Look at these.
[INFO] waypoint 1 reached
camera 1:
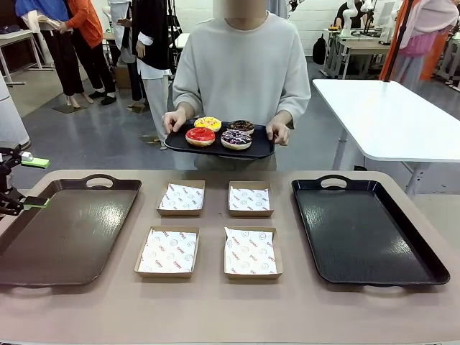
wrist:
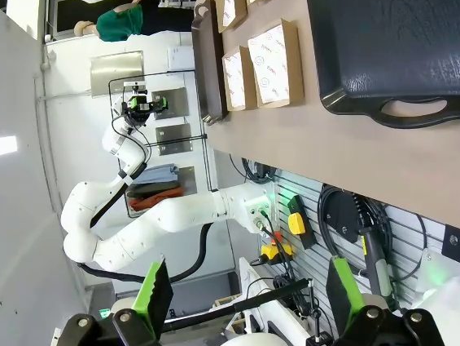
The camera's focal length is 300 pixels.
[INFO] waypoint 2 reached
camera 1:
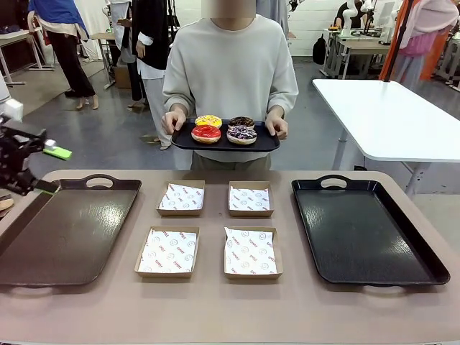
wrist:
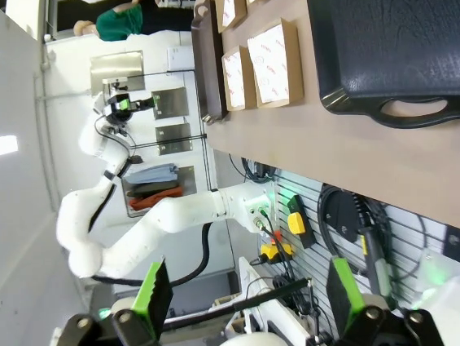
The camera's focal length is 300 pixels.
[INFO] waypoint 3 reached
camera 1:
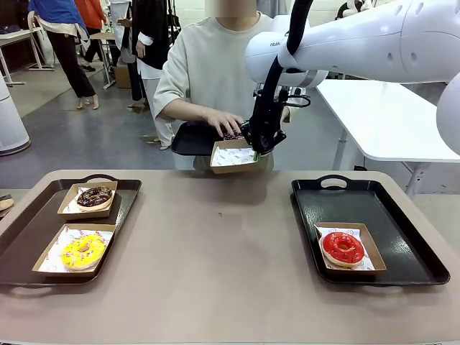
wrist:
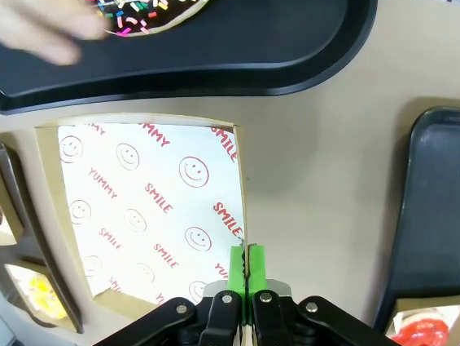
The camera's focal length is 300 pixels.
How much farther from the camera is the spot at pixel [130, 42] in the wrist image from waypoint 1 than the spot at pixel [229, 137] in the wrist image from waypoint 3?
3.96m
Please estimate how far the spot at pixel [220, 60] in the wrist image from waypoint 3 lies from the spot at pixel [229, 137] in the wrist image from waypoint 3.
approximately 0.15m
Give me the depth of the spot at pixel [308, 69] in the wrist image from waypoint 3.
approximately 0.23m
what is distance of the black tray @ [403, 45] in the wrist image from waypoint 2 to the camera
approximately 0.24m
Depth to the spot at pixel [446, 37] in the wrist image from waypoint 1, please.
approximately 0.19m
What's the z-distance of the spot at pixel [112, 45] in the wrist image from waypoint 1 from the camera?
approximately 4.04m
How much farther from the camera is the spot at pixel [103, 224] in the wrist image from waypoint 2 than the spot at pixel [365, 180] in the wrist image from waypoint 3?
3.98m
